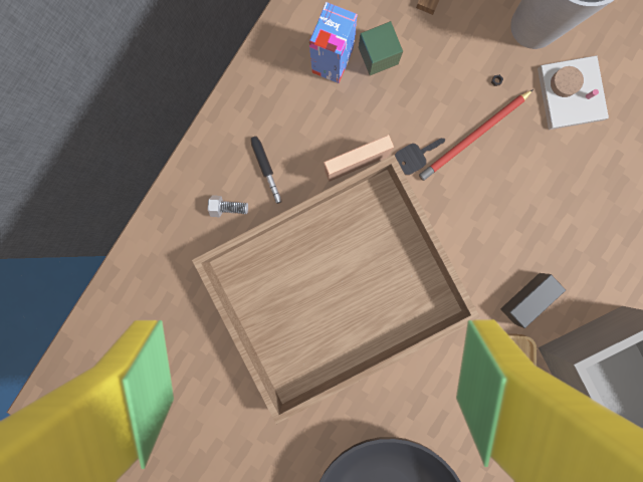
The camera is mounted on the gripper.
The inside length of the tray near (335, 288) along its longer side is 20.1 cm.
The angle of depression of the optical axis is 88°.
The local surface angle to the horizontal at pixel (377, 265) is 0°.
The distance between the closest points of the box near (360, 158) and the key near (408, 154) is 0.7 cm.
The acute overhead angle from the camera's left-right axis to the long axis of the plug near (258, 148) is 68°.
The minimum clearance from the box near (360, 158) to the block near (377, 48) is 7.3 cm.
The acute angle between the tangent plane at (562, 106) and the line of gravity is 90°.
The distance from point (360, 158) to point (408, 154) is 6.7 cm.
